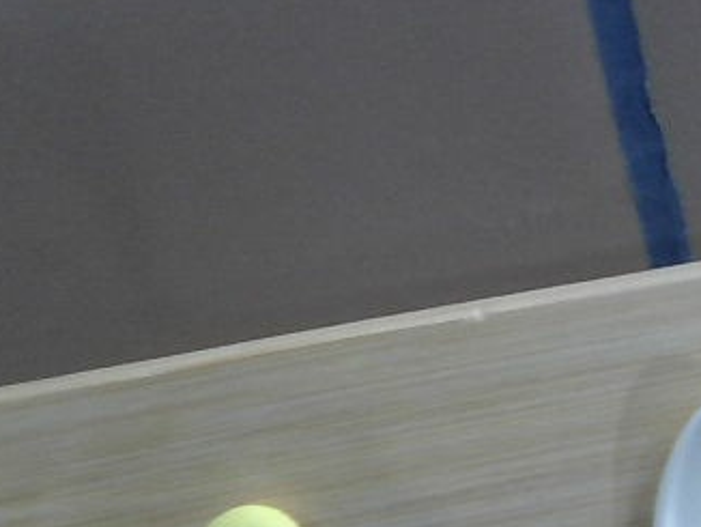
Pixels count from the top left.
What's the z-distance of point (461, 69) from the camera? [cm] Roughly 20.2 centimeters
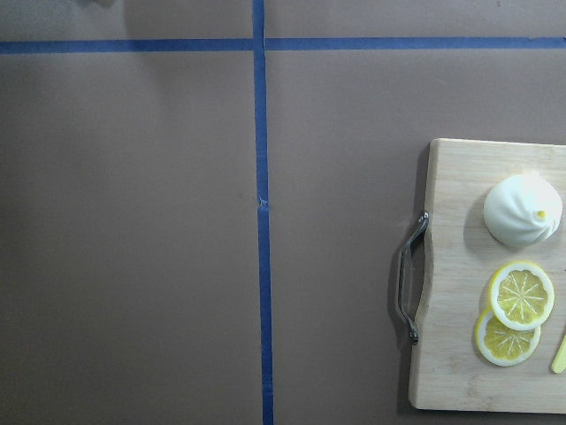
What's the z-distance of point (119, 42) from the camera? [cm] Roughly 34.6 centimeters
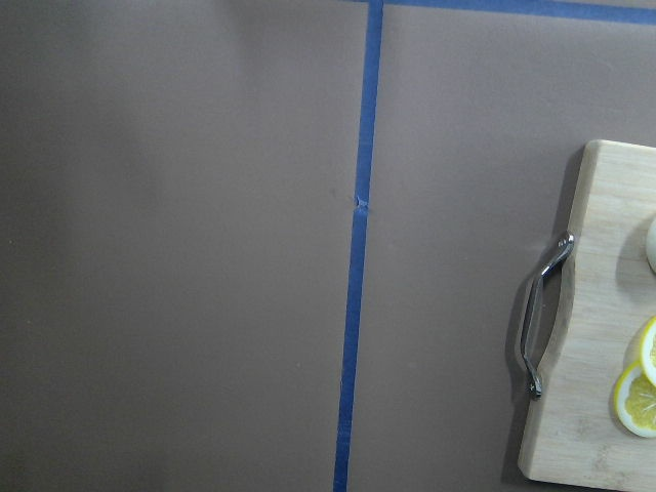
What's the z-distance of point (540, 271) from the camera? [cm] Roughly 32.9 centimeters
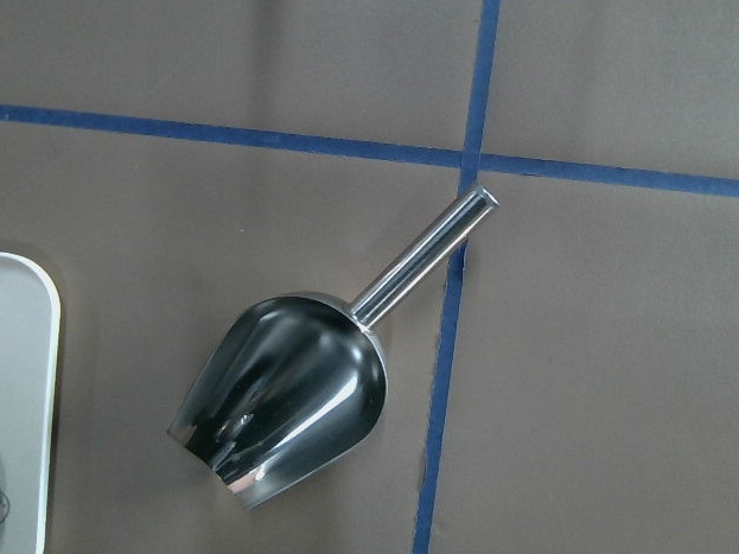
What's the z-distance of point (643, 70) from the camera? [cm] Roughly 31.8 centimeters
